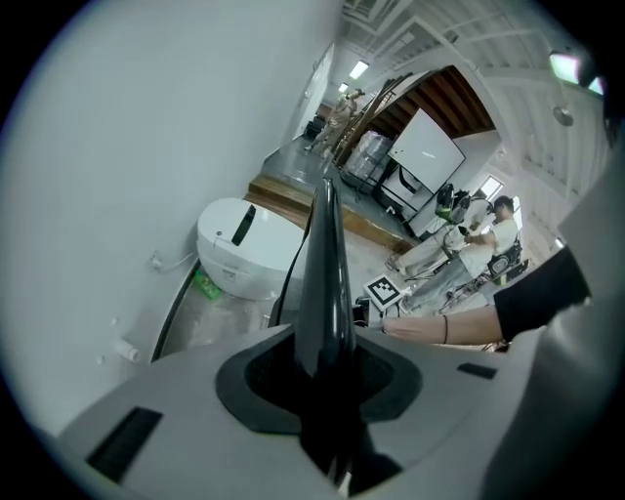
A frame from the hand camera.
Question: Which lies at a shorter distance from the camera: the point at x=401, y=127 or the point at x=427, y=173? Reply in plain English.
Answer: The point at x=427, y=173 sits closer.

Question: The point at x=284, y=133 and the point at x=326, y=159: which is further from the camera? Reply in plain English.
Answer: That's the point at x=326, y=159.

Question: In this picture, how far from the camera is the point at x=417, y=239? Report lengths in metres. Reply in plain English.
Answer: Maybe 2.52 meters.

